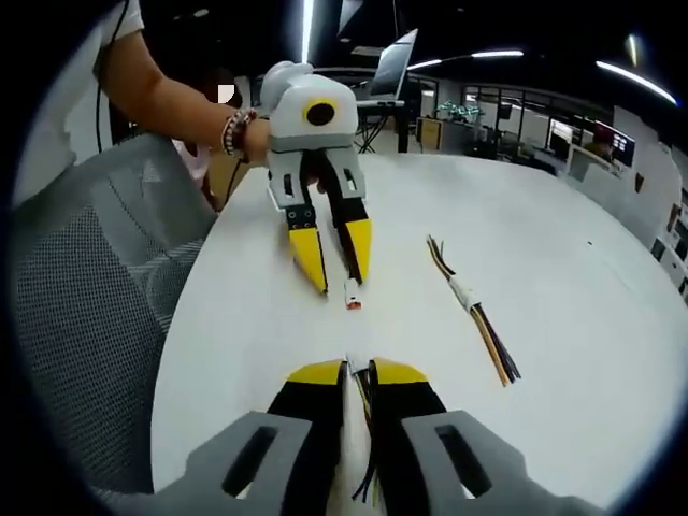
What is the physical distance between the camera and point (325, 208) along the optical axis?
29.6 centimetres

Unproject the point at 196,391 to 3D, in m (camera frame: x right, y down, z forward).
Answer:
(-0.100, 0.084, 0.104)

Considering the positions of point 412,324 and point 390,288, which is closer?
point 412,324

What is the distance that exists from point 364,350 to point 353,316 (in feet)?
0.096

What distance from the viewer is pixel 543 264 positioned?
0.195m

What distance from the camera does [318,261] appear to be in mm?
160

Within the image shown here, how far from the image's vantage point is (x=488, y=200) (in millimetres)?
331

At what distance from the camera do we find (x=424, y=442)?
0.045m

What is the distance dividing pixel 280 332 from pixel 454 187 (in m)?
0.374

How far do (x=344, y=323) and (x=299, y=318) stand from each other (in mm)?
32

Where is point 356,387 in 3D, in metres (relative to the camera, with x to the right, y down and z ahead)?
(0.003, 0.074, 0.120)

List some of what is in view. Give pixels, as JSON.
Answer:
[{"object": "bead bracelet", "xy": [233, 131]}]

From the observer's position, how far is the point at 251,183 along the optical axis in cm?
40.9

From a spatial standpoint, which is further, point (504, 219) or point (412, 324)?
point (504, 219)

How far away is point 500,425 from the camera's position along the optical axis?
84 millimetres

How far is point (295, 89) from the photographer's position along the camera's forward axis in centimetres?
12.9

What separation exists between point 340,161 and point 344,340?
5.81 inches
